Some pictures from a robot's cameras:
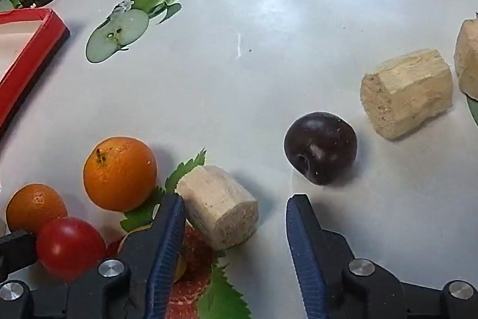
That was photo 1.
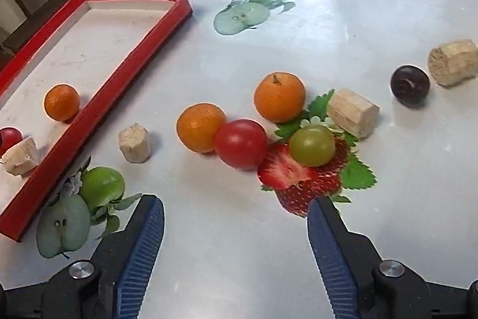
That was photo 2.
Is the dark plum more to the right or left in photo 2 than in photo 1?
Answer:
right
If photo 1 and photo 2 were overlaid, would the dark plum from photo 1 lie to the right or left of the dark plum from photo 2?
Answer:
left
